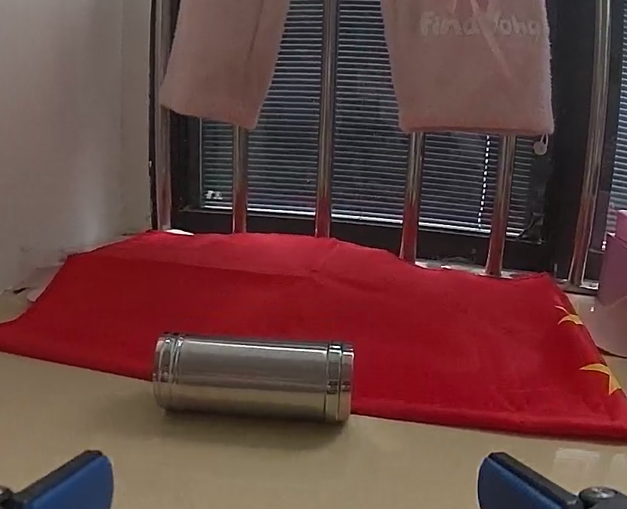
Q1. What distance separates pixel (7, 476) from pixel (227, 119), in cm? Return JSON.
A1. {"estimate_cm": 52.7}

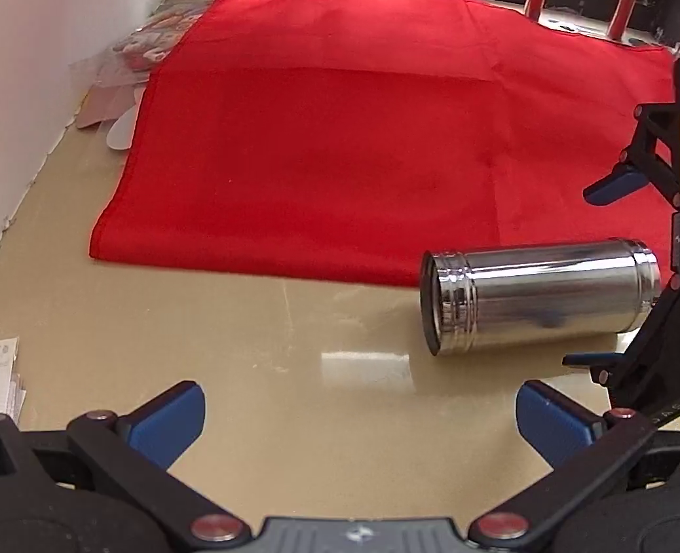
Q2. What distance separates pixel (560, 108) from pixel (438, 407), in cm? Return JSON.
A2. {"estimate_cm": 30.1}

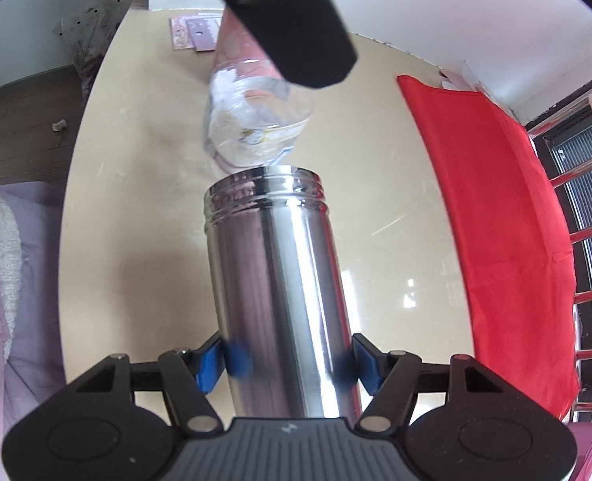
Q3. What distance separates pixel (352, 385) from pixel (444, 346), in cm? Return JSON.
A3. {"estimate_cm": 22.9}

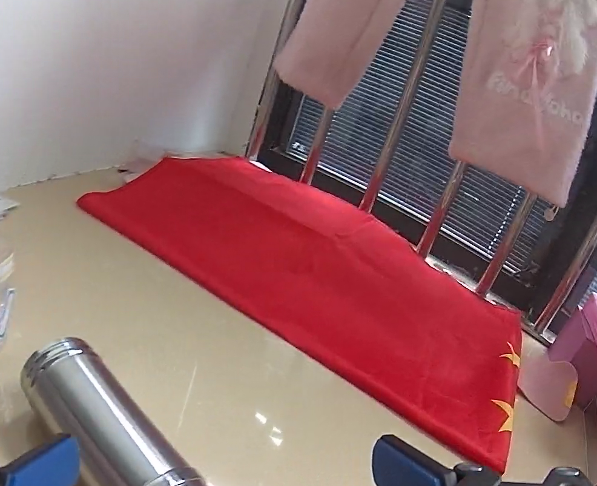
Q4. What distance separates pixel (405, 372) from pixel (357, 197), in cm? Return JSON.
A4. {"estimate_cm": 49.6}

